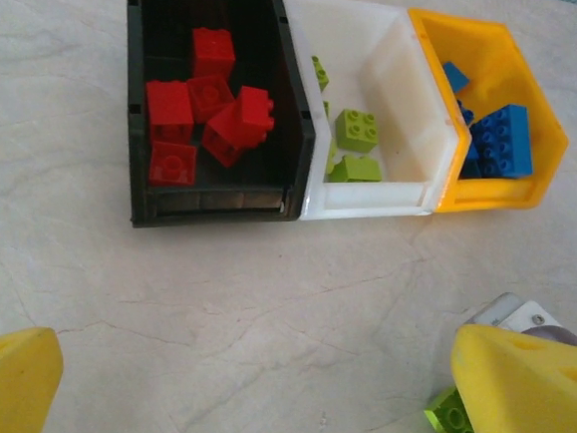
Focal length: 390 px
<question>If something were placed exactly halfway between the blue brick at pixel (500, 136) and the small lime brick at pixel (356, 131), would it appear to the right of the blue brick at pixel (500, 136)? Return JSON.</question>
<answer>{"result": "no"}</answer>
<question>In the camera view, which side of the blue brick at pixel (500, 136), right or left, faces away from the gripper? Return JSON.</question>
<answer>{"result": "right"}</answer>
